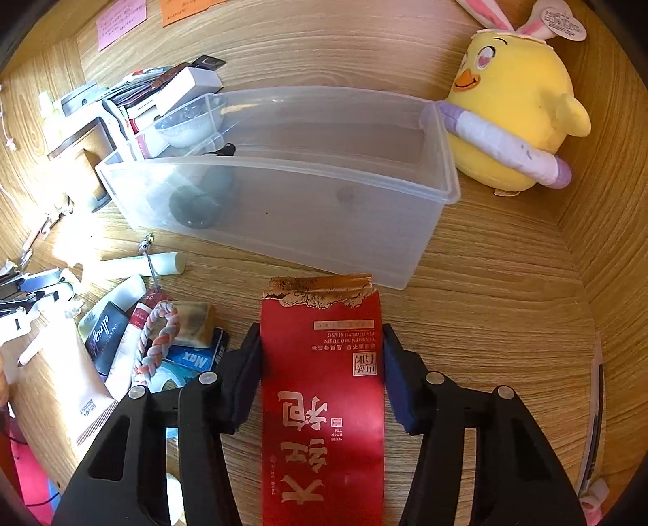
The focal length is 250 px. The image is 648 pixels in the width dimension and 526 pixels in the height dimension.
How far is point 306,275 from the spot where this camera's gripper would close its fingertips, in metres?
0.042

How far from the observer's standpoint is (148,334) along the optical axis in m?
0.111

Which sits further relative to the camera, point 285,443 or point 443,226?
point 443,226

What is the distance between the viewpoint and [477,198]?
0.646 ft

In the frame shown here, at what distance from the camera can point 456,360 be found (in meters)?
0.114

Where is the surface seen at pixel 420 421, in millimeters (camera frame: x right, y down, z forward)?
(31, 46, 61)

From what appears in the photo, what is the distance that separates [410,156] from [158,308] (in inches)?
9.63

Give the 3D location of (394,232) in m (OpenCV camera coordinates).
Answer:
(0.034, -0.016, 0.109)

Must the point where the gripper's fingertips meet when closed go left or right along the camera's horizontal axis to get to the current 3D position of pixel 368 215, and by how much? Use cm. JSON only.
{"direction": "right", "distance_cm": 2.0}

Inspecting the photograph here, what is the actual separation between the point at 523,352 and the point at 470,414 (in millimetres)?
92

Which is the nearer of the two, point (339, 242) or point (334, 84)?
point (339, 242)

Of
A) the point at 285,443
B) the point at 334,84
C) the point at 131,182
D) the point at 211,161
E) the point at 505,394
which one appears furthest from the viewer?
the point at 334,84

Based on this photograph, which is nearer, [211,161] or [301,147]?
[211,161]

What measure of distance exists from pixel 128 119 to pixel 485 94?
0.410m

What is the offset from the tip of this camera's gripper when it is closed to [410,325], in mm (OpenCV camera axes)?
(49, -5, 0)

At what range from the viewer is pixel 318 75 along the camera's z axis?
10.06 inches

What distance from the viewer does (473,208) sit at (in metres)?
0.188

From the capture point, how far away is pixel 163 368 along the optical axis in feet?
0.312

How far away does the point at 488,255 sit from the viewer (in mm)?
156

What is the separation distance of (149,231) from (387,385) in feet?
0.748

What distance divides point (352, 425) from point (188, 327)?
9.2 centimetres

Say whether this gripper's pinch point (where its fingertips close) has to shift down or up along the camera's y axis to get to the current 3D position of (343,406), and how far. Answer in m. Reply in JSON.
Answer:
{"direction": "down", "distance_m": 0.018}

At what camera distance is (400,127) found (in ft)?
0.660

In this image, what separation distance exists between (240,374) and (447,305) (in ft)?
0.390

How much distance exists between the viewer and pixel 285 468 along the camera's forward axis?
7.7cm

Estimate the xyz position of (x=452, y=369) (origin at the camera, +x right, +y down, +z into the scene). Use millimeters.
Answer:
(71, 54, 112)

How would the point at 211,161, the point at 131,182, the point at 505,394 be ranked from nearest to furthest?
the point at 505,394 < the point at 211,161 < the point at 131,182
